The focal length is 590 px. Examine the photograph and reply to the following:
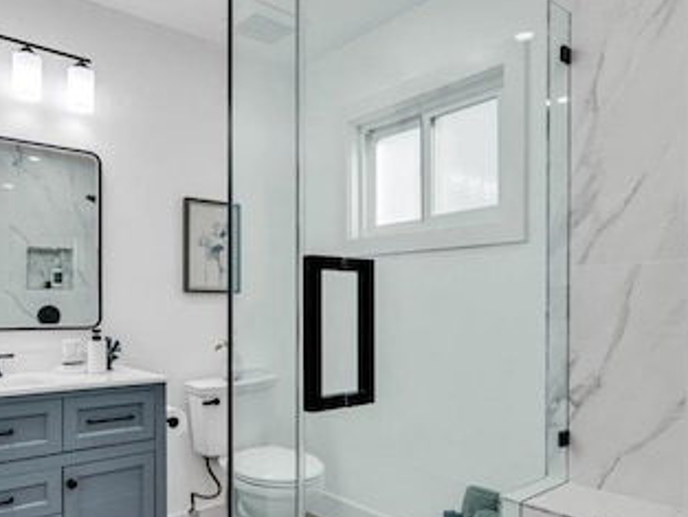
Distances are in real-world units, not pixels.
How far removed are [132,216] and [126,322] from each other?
0.49 metres

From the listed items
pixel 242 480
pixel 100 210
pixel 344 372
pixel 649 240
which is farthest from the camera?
pixel 100 210

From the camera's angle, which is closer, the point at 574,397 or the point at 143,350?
the point at 574,397

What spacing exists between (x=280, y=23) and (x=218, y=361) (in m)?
2.12

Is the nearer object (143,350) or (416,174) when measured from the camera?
(416,174)

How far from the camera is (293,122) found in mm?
1242

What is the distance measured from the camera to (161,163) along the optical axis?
9.53 feet

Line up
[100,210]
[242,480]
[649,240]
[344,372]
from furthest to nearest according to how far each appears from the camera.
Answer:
[100,210]
[649,240]
[344,372]
[242,480]

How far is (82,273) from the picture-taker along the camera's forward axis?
2588 millimetres

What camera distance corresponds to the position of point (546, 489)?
5.90 feet

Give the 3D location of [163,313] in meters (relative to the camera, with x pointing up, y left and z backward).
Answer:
(-0.28, 0.87, -2.84)

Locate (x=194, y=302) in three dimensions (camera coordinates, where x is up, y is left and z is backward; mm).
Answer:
(-234, 753, -2964)

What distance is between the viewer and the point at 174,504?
2.75 meters

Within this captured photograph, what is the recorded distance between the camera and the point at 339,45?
4.88 feet

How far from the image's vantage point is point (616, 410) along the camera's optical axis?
5.83 ft

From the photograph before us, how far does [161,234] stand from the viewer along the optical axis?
2.88 metres

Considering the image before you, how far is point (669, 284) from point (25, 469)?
2.14 meters

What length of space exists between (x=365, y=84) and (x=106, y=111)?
5.34 feet

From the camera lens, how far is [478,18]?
1.88m

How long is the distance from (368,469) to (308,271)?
62cm

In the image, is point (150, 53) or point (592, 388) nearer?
point (592, 388)

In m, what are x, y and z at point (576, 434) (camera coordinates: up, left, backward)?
(-0.58, -0.76, -1.87)

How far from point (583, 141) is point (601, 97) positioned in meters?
0.14
